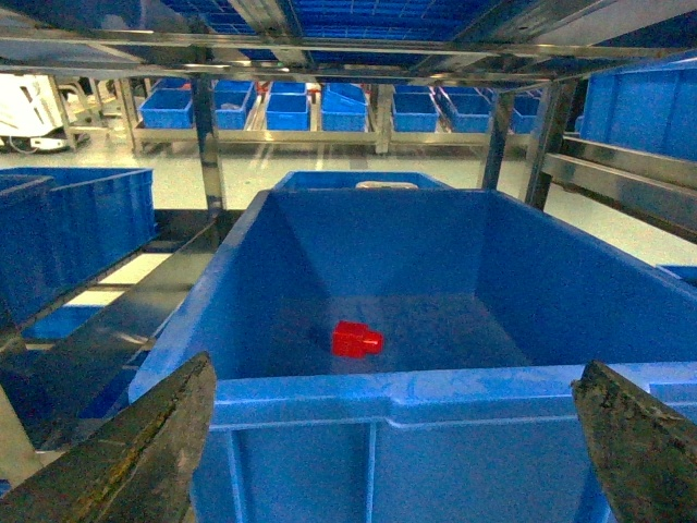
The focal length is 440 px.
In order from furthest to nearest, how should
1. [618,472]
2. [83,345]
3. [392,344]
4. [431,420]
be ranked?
1. [392,344]
2. [83,345]
3. [431,420]
4. [618,472]

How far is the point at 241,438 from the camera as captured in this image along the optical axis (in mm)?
196

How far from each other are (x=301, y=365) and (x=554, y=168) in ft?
2.468

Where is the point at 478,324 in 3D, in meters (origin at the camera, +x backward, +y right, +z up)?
(-0.616, 0.171, -0.077)

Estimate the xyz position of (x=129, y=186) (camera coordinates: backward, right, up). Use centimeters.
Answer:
(-91.9, -48.7, 17.7)

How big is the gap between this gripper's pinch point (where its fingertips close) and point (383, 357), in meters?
0.437

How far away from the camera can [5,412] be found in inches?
14.00

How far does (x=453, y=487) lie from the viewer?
0.717 feet

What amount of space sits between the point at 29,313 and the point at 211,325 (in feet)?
1.593

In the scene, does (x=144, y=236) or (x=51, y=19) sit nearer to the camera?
(x=51, y=19)

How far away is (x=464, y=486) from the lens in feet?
0.718

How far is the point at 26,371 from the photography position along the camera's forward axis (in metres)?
0.377

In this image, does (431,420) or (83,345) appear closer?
(431,420)

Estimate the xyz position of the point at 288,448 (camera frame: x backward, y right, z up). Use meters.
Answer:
(-0.201, -0.032, -0.083)

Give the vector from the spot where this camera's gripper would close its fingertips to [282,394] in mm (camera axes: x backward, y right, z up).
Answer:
(-84, -41, -31)

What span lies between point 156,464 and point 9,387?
0.384 metres

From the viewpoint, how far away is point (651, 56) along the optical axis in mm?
507

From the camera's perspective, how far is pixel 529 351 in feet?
1.715

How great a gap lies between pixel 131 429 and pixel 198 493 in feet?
0.553

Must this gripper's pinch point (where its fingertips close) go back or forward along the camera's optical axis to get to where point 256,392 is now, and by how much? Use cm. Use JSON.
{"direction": "forward", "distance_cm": 8.5}

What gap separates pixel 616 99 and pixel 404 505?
3.358ft

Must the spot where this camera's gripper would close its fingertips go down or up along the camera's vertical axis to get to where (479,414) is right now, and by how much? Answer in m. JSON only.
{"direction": "down", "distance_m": 0.040}

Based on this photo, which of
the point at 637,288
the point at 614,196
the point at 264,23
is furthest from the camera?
the point at 614,196

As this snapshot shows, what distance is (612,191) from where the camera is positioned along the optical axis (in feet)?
2.543

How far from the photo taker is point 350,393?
0.187m

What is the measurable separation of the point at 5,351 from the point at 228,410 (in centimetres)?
29.1
